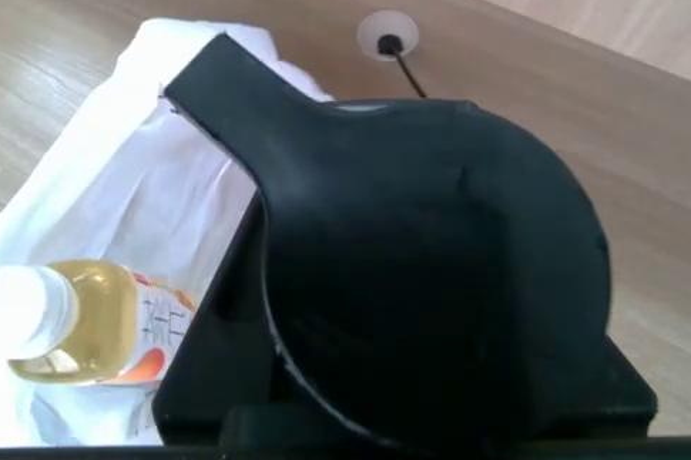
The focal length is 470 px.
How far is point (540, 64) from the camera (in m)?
0.440
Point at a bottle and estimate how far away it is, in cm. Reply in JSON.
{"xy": [89, 323], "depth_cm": 22.3}
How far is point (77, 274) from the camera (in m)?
0.229
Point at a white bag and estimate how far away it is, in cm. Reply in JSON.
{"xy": [133, 197], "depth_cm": 39.3}
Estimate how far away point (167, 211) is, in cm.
39.0
